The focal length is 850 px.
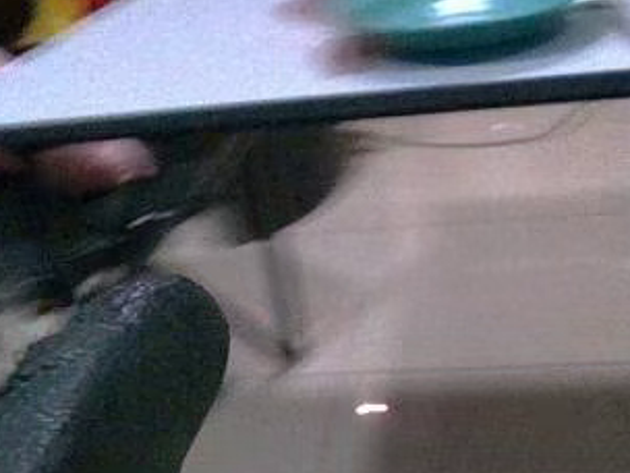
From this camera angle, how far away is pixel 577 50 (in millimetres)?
596

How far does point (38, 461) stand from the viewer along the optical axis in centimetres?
6.7

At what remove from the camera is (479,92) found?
576 mm

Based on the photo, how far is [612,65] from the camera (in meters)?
0.561

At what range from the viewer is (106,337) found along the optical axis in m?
0.084
